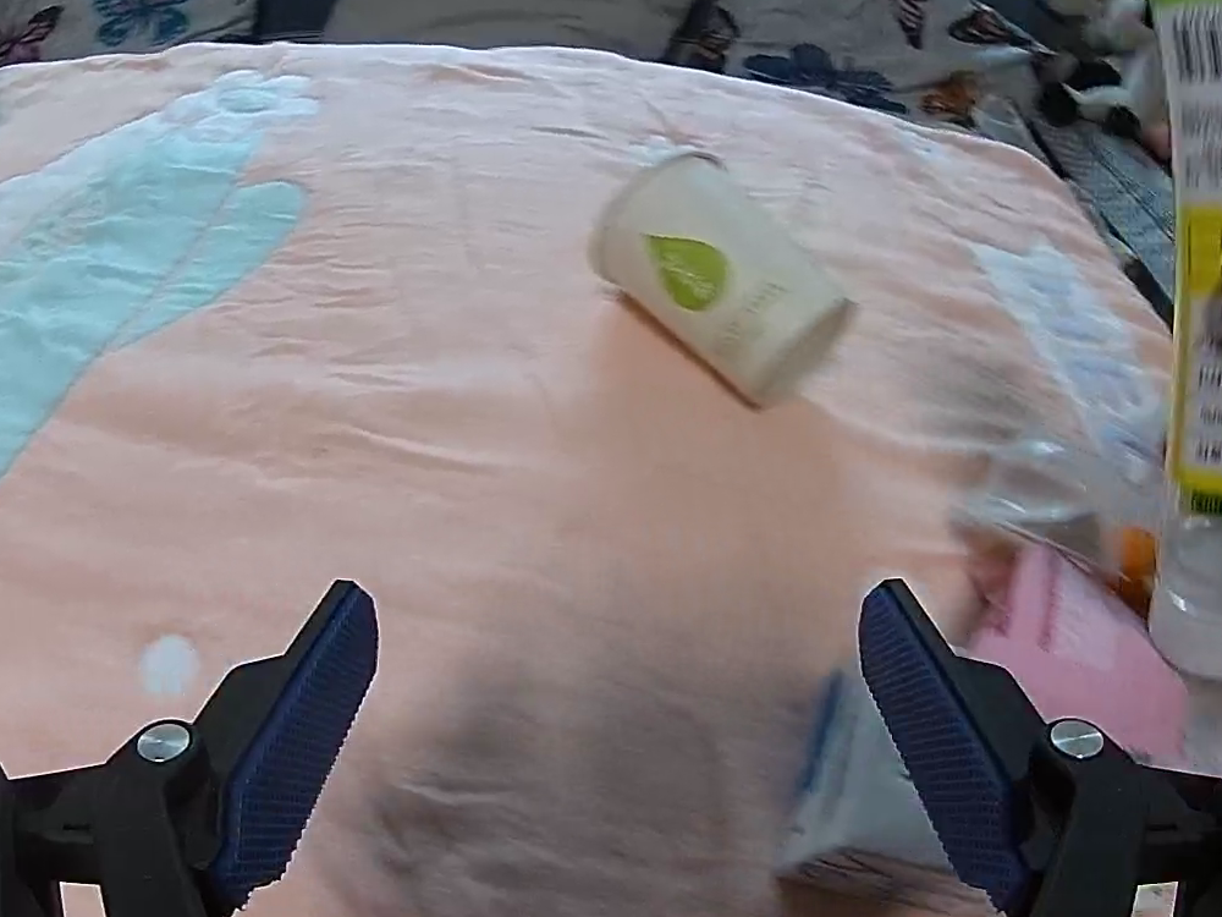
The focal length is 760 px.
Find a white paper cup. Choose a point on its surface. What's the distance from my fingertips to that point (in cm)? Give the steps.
Where the fingertips would meet: at (610, 590), depth ≈ 13.1 cm
White paper cup: at (678, 242), depth ≈ 26.2 cm
Forward = object depth - fingertip depth = 26.2 - 13.1 = 13.1 cm
Right of the fingertips ≈ 2.4 cm
Down from the fingertips ≈ -8.8 cm
Total distance = sqrt(forward^2 + right^2 + down^2) = sqrt(13.1^2 + 2.4^2 + (-8.8)^2) = 16.0 cm
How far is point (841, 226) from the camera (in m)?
0.386
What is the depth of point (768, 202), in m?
0.389
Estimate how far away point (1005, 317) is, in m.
0.360
